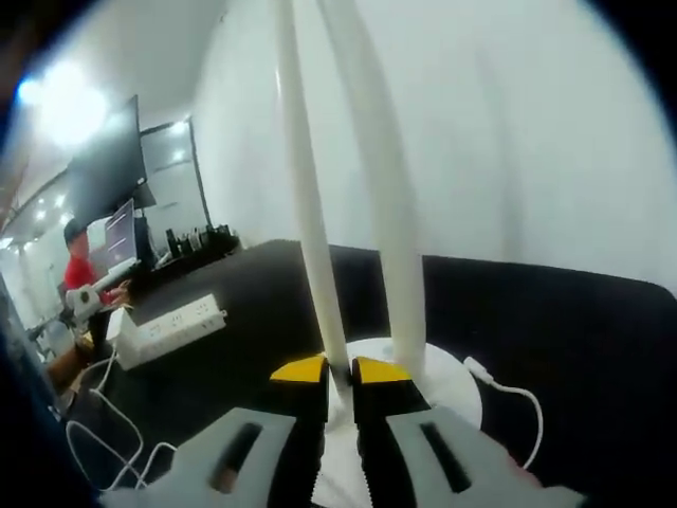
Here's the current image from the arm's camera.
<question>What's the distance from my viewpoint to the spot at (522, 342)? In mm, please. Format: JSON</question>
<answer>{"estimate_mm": 135}</answer>
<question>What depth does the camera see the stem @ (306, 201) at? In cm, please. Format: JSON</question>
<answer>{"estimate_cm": 8.1}</answer>
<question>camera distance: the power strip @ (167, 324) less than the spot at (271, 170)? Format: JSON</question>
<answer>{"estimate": true}</answer>
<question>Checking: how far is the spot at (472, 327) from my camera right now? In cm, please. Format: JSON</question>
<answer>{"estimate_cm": 18.0}</answer>
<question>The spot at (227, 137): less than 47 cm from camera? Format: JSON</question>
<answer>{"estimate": false}</answer>
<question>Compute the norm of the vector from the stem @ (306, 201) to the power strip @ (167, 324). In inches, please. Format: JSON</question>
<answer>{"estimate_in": 12.6}</answer>
